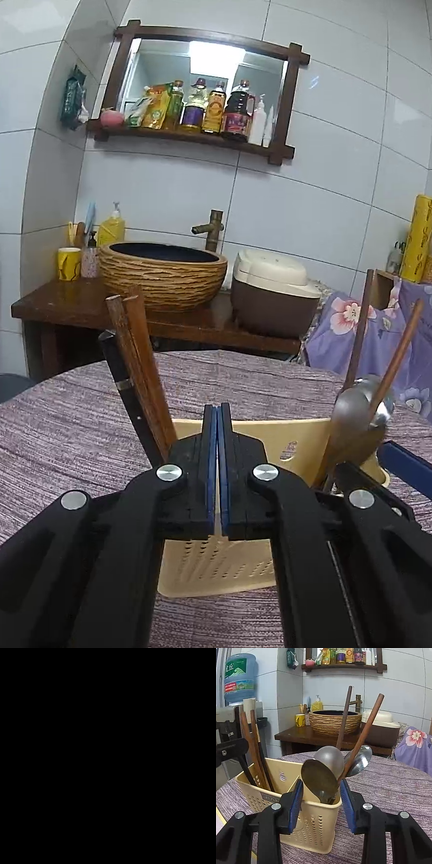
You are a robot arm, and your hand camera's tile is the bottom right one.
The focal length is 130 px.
1. Judging by the image, how wide do you think the dull metal spoon at <319, 776> is?
In reality, the dull metal spoon at <319, 776> is 1.9 inches wide.
2. How far from the camera would you say the dull metal spoon at <319, 776> is?
The dull metal spoon at <319, 776> sits 5.1 inches from the camera.
3. Which of the round table at <393, 803> and the utensil holder at <313, 825> is at the greater distance from the camera?
Given the round table at <393, 803> and the utensil holder at <313, 825>, the farther one from the lens is the round table.
4. In the actual world, the dull metal spoon at <319, 776> is how far from the round table at <393, 803>?
The segment joining the dull metal spoon at <319, 776> and the round table at <393, 803> has a length of 10.7 inches.
